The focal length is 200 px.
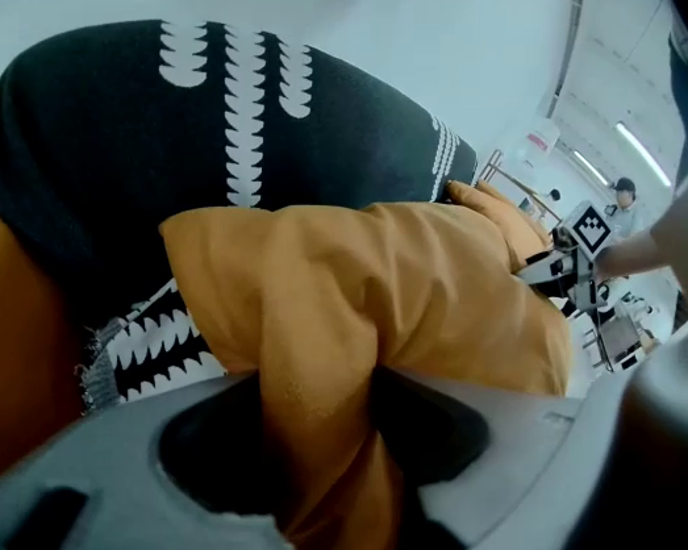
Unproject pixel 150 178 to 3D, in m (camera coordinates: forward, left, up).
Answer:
(0.128, 0.186, 0.096)

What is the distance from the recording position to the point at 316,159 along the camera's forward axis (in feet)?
0.878

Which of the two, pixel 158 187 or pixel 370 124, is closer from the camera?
pixel 158 187

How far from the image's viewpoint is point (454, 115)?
58.6 cm

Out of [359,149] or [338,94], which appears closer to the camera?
[338,94]

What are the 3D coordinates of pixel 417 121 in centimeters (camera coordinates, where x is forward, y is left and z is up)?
(39.9, -18.7, 36.5)

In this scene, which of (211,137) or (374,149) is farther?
(374,149)

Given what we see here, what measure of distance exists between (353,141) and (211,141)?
0.742 feet

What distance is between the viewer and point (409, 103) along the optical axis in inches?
13.92

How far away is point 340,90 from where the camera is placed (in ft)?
0.750

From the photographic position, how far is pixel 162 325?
154 mm

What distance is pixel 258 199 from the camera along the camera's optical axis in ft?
0.776

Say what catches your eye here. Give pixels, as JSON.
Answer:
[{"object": "orange fabric", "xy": [392, 280]}]

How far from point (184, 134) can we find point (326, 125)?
19.1 centimetres

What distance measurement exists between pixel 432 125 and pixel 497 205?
44.7cm

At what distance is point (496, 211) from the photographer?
629 millimetres

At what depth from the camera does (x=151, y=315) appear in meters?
0.153

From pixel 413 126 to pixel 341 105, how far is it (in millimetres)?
246
